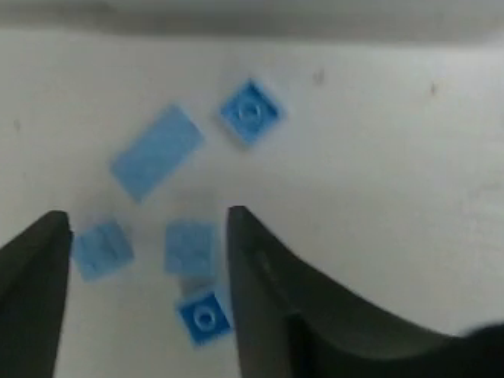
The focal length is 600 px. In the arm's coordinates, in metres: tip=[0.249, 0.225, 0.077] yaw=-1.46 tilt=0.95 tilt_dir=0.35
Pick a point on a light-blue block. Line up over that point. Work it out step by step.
Light-blue block: at (174, 137)
Going straight down, the gripper lands at: (200, 206)
Offset right in the picture ≈ -0.008 m
Offset up in the picture ≈ 0.022 m
Picture right, in the arm's axes = (cos(yaw), sin(yaw)) = (cos(-1.46), sin(-1.46)) = (0.111, -0.994)
Picture up, in the arm's axes = (-sin(yaw), cos(yaw)) = (0.994, 0.111)
Move = offset right × picture right + offset up × picture up = -0.008 × (0.111, -0.994) + 0.022 × (0.994, 0.111) = (0.021, 0.010) m
Goal = tip + move = (0.249, 0.225) + (0.021, 0.010) = (0.270, 0.235) m
Length of the move = √(0.021² + 0.010²) = 0.023 m
Already lined up (within 0.02 m)? 0.023 ≥ 0.02, so no
